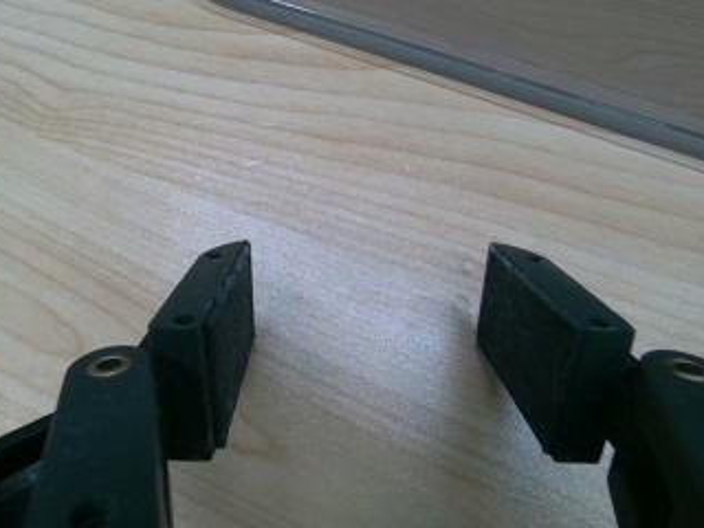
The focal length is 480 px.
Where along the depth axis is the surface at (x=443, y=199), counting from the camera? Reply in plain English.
The surface at (x=443, y=199) lies at roughly 13 cm from the camera.
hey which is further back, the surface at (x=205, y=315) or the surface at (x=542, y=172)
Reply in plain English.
Out of the surface at (x=205, y=315) and the surface at (x=542, y=172), the one further from the camera is the surface at (x=542, y=172).
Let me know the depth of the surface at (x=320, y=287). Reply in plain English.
The surface at (x=320, y=287) appears at a camera distance of 11 cm.
